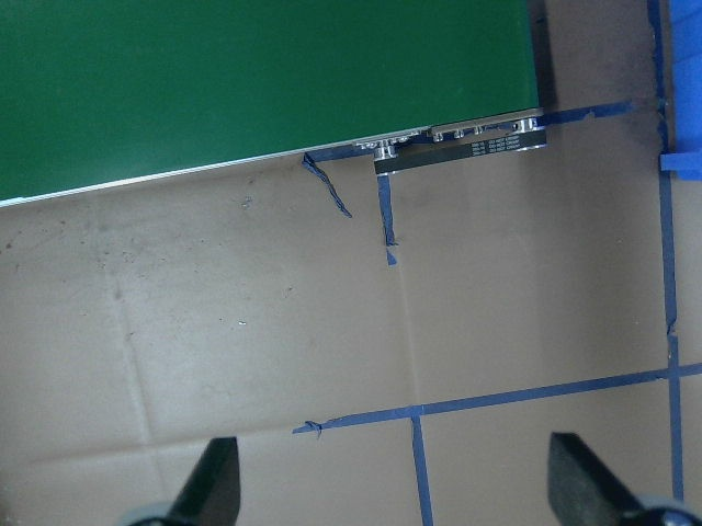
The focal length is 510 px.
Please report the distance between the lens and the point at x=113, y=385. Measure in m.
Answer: 0.463
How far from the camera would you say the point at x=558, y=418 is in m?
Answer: 0.470
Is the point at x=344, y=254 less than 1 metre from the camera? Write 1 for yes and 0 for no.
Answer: 1
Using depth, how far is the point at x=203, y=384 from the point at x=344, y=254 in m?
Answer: 0.175
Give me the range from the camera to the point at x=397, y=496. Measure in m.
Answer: 0.483
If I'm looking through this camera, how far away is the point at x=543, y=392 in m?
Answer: 0.465
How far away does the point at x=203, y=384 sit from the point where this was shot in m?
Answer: 0.463
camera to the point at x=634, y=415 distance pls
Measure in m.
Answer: 0.470
